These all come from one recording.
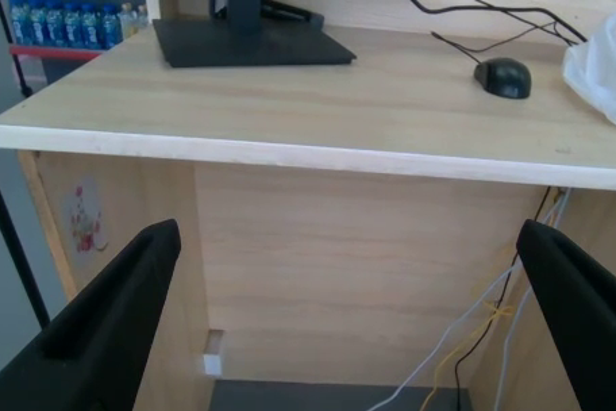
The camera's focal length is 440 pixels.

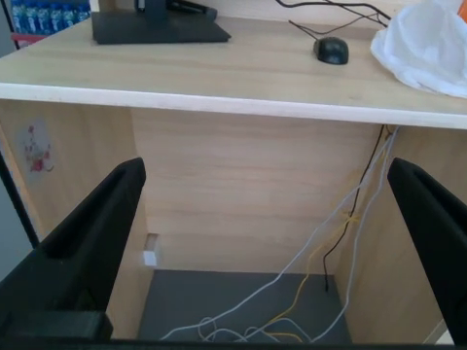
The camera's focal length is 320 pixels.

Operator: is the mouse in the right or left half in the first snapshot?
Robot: right
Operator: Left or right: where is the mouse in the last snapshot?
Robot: right
